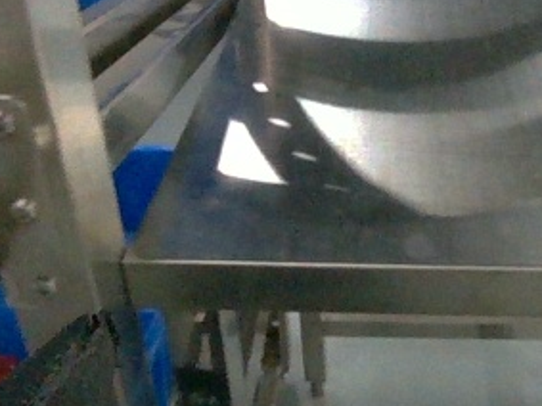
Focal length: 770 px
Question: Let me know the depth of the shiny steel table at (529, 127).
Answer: Looks like 56.6 centimetres.

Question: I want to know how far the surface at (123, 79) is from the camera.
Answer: Depth: 51.8 centimetres.

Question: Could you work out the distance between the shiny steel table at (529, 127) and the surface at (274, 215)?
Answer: About 21.8 centimetres.

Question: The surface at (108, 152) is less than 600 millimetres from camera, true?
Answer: yes

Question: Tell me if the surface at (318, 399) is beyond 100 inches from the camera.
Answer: no

